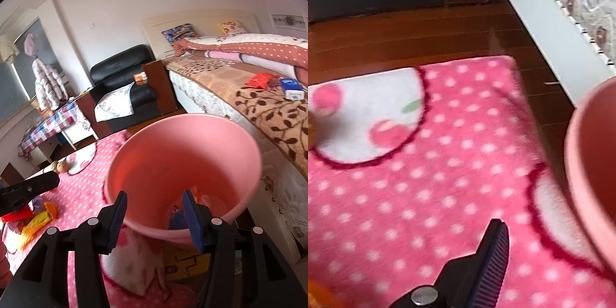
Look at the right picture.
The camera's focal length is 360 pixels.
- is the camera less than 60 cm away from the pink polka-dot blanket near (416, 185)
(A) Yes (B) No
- (A)
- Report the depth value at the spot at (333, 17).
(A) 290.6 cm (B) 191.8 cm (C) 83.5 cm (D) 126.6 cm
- (D)
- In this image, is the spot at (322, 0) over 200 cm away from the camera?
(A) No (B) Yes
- (A)
